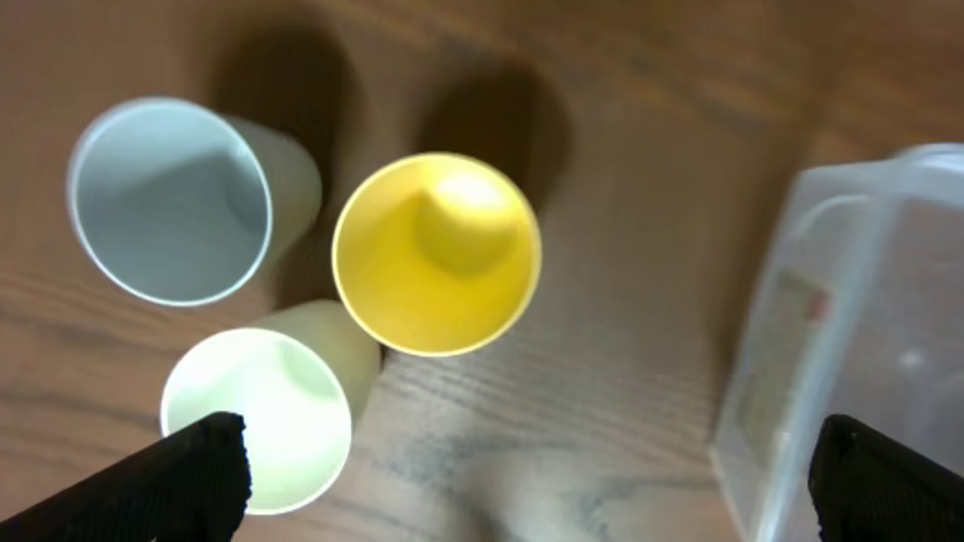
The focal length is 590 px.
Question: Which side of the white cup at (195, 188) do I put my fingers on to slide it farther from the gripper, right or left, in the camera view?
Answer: right

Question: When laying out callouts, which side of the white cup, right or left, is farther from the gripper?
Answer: left

